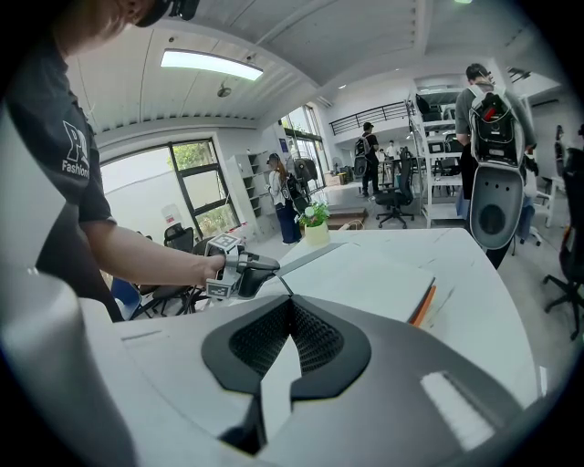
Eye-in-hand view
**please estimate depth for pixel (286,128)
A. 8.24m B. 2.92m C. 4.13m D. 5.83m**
C. 4.13m

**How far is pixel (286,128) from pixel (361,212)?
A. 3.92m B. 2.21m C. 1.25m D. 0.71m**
A. 3.92m

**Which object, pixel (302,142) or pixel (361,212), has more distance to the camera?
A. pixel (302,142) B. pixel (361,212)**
A. pixel (302,142)

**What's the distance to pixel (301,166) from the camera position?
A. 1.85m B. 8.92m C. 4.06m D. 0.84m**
C. 4.06m

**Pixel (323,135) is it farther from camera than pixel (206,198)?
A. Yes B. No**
A. Yes

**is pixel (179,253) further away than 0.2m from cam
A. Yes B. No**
A. Yes

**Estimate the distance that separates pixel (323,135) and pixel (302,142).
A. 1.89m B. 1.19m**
B. 1.19m

